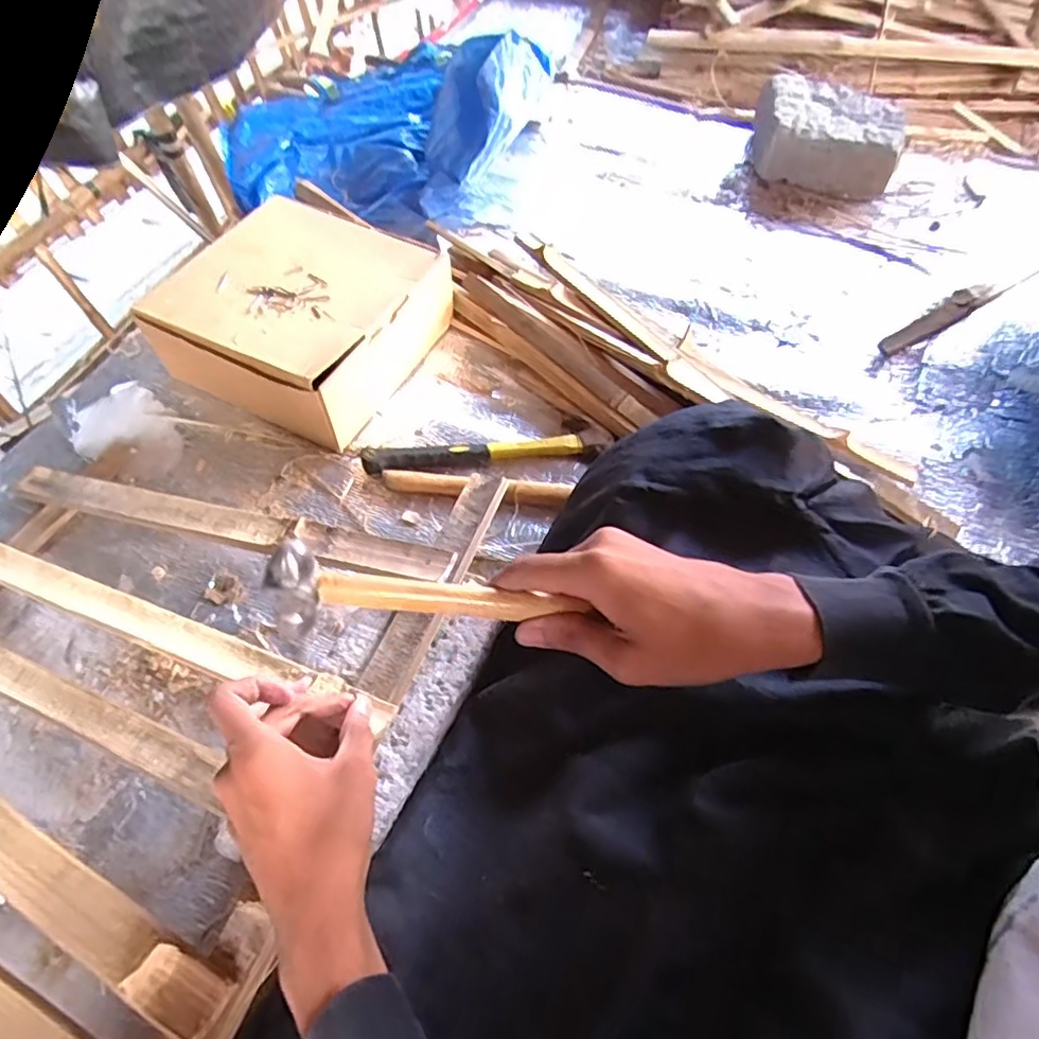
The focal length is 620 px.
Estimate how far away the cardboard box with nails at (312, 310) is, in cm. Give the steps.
Opposite edges: (185, 262), (416, 368)
Actual span ≈ 30.7 cm
Span in pixels = sqrt((416 - 185)^2 + (368 - 262)^2) = 254 px
Distance from the camera = focal length * actual span / span in pixels = 620 * 30.7 / 254 = 74.9 cm
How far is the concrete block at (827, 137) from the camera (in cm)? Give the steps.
Opposite edges: (753, 122), (901, 154)
Actual span ≈ 23.4 cm
Span in pixels = sqrt((901 - 753)^2 + (154 - 122)^2) = 151 px
Distance from the camera = focal length * actual span / span in pixels = 620 * 23.4 / 151 = 96.1 cm
